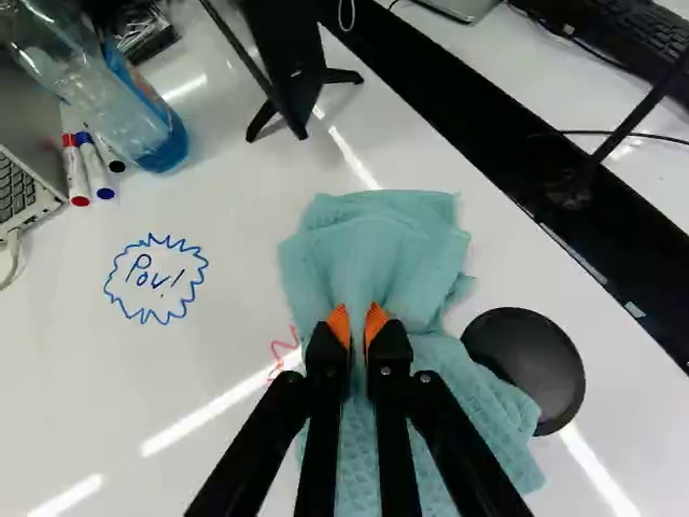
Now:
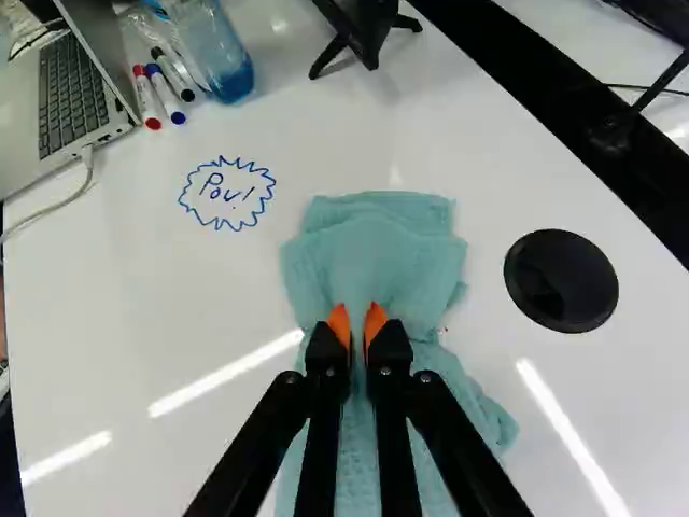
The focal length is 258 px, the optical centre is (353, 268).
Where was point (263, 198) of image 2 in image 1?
[193, 283]
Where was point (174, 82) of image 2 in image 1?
[104, 153]
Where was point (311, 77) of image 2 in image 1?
[248, 139]
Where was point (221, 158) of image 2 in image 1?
[150, 237]
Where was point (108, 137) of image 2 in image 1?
[34, 218]
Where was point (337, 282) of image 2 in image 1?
moved
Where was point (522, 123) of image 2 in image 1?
[472, 181]
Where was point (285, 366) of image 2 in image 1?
hidden
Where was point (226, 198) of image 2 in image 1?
[154, 284]
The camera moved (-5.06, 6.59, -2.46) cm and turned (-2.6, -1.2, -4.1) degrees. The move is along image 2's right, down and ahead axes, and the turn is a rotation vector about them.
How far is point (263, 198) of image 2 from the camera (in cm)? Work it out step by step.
Match in image 1: (193, 283)
Lens distortion: small
Without the rotation = (193, 283) rotated by (2.6, 1.2, 4.1) degrees = (200, 260)
Disparity in x = 200 − 263 = -63 px
Pixels from centre = 200 − 353 = -153 px
Depth = (focal length × move right − pixels from centre × move ahead) ÷ disparity = (258 × (-5.06) − (-153) × (-2.46)) ÷ (-63) = (-1305.48 − 376.38) ÷ (-63) = -1681.86 ÷ (-63) = 26.7 cm
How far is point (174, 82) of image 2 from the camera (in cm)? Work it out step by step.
Match in image 1: (104, 153)
Lens distortion: too large to triangulate
Estimated depth ≈ 32.2 cm
